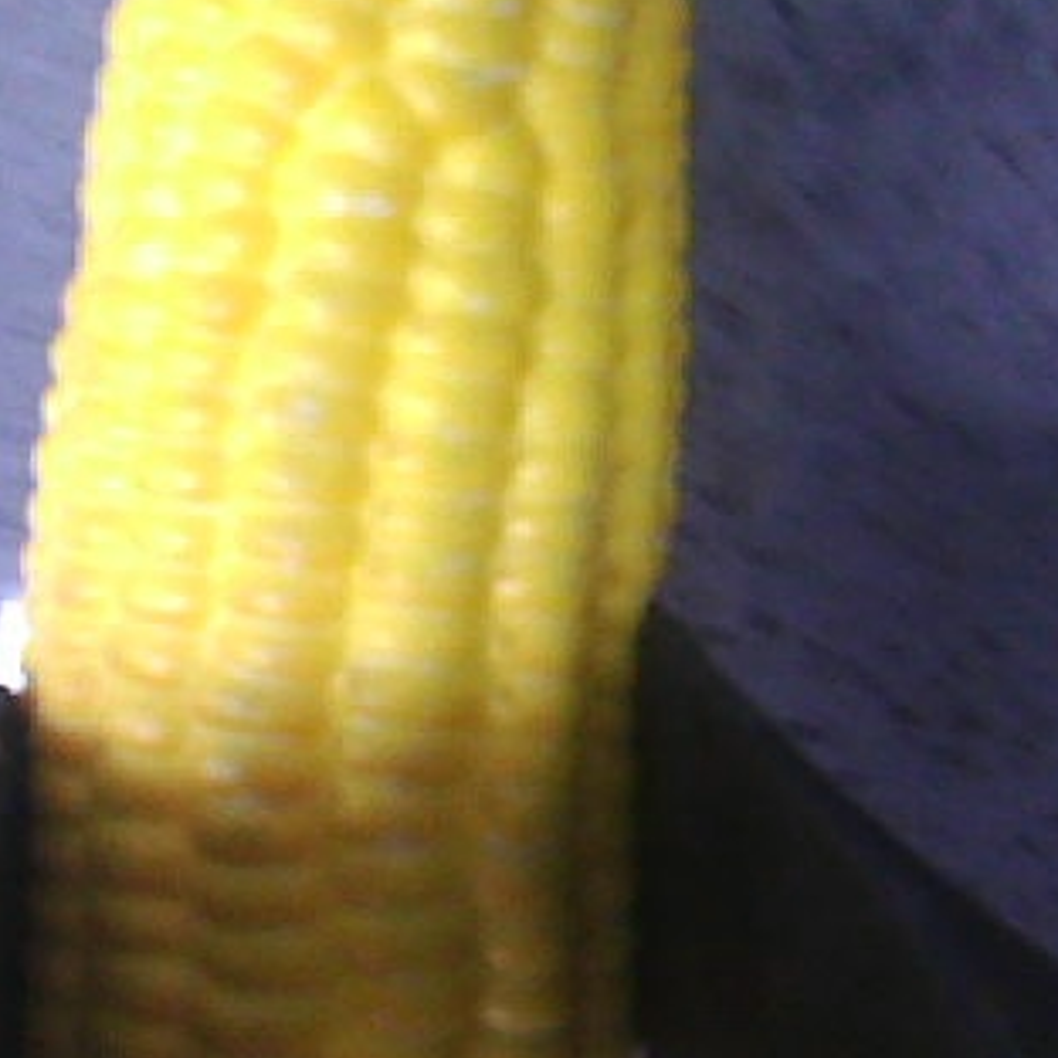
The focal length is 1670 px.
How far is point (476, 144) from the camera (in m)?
0.10
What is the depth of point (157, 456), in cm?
10.2
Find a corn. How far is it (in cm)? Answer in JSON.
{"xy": [350, 523], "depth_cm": 10.0}
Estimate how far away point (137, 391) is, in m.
0.10
